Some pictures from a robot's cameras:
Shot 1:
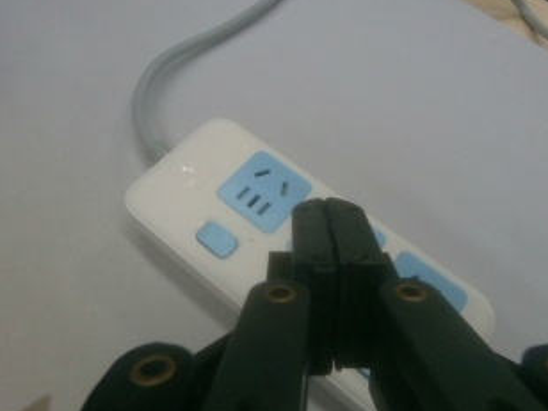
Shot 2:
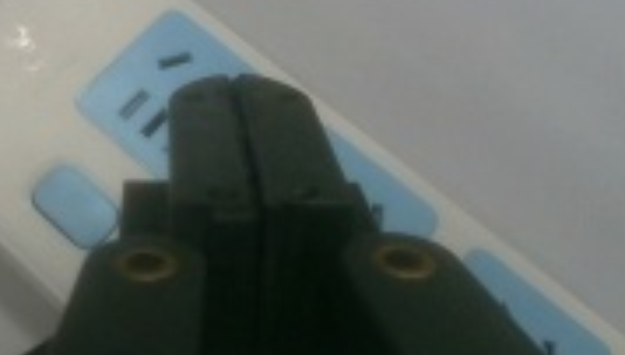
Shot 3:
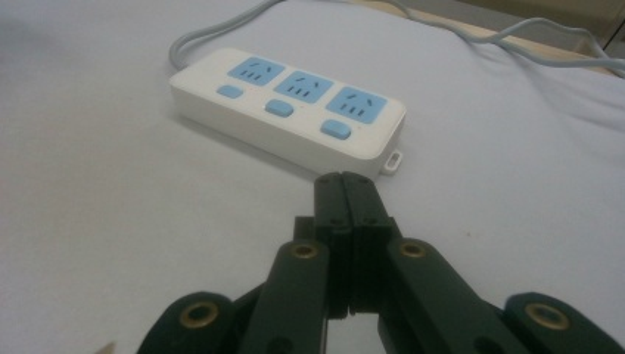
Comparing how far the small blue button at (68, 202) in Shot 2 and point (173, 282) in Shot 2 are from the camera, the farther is the small blue button at (68, 202) in Shot 2.
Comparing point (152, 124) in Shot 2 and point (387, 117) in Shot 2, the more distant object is point (387, 117) in Shot 2.
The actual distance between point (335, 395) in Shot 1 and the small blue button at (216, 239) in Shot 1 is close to 3.4 inches.
